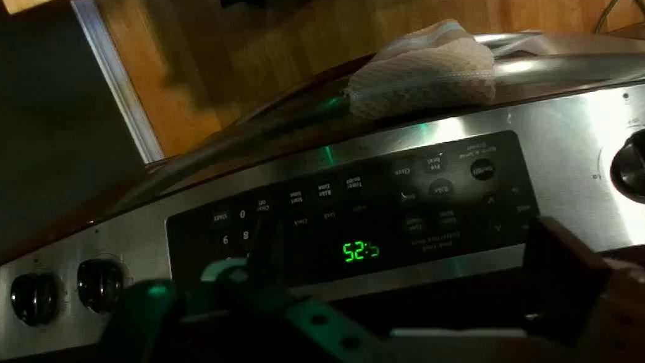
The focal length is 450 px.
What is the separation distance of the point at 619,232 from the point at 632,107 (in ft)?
0.280

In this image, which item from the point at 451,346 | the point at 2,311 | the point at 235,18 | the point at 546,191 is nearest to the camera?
the point at 451,346

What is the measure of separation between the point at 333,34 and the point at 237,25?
23.8cm

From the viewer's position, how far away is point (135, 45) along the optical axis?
1.161 m

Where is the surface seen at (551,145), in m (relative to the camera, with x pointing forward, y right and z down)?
(0.322, 0.161, -0.025)

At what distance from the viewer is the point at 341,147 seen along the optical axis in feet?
1.123

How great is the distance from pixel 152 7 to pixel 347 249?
40.06 inches

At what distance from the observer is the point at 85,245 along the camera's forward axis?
0.376 metres

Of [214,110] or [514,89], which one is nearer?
[514,89]

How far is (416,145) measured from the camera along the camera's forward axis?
33.5 cm

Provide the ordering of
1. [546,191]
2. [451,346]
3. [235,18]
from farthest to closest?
1. [235,18]
2. [546,191]
3. [451,346]

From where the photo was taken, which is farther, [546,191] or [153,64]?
[153,64]

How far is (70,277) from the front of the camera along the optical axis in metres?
0.379

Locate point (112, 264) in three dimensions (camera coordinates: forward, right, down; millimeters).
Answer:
(370, -173, 69)

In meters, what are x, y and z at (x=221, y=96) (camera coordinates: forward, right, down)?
(1.178, -0.263, -0.220)

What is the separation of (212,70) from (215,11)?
143 mm

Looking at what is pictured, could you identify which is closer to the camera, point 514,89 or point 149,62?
point 514,89

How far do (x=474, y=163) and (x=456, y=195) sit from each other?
26 millimetres

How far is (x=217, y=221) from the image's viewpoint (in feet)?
1.163

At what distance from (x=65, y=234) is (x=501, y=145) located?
0.359m

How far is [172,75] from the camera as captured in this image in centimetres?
117.7

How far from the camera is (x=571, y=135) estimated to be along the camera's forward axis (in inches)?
12.61

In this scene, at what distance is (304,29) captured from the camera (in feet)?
3.575
